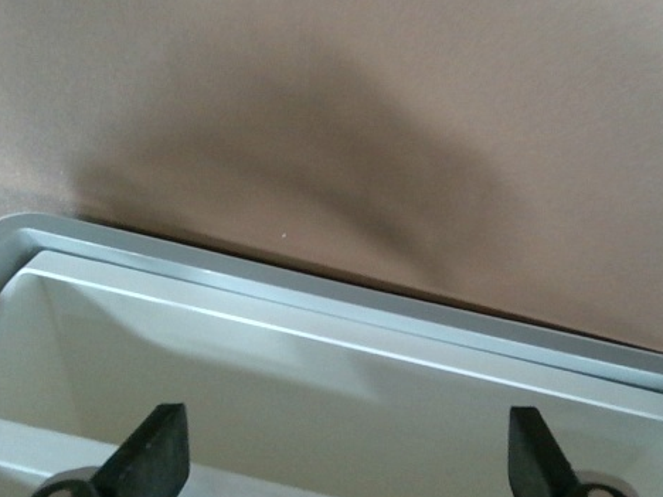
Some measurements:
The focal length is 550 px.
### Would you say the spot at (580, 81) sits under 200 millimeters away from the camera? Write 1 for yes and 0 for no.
1

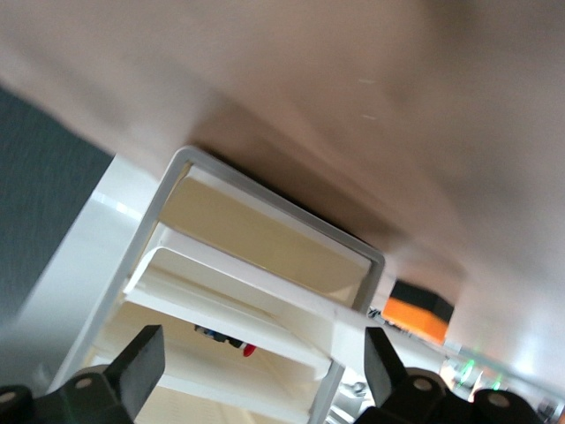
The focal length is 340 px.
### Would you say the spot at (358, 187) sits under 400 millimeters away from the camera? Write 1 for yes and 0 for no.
1

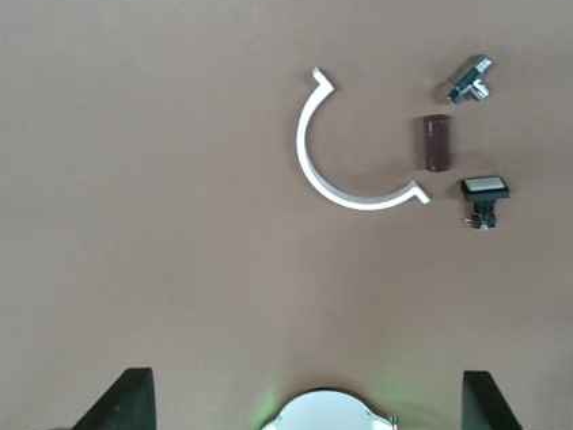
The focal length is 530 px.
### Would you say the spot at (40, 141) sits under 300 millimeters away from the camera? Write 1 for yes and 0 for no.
0

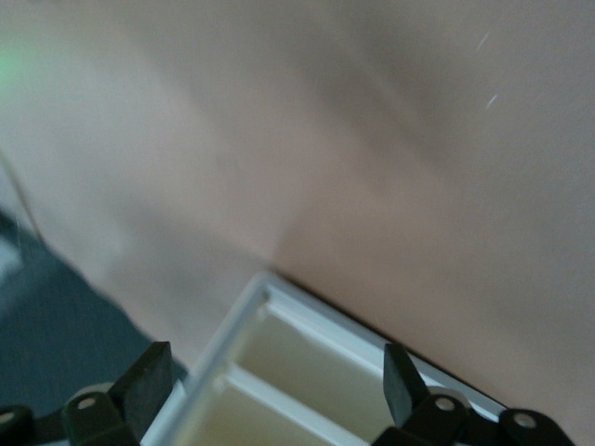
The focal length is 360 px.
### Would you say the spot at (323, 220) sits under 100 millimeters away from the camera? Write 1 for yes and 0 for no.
0

